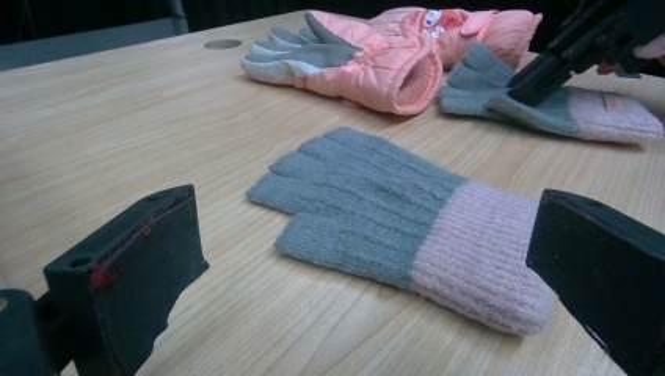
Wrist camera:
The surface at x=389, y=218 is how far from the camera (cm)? Approximately 17cm.
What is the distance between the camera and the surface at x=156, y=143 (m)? Its depth is about 0.25m.
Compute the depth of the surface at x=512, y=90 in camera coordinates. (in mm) Approximately 278mm.
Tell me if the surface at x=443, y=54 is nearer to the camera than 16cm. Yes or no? no
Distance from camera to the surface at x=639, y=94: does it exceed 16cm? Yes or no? yes
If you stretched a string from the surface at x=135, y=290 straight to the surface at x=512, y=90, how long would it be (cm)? It's about 30cm.
